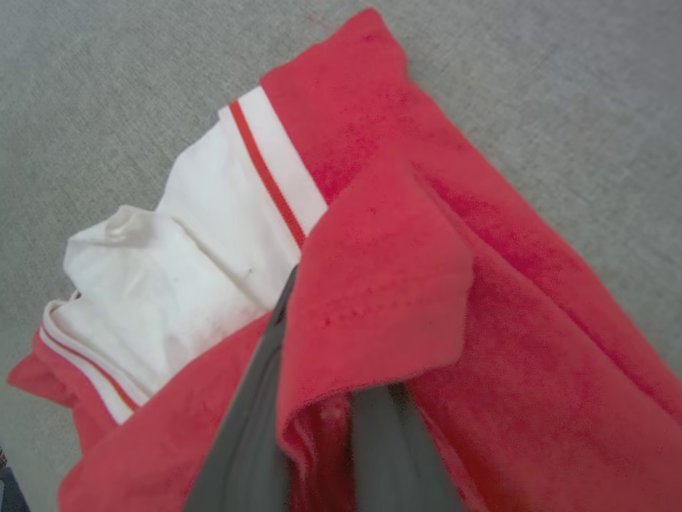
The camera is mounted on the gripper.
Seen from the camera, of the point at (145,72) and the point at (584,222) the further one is the point at (145,72).
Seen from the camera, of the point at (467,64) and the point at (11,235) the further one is the point at (11,235).
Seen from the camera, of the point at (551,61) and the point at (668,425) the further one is the point at (551,61).
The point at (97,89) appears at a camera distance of sixteen centimetres.
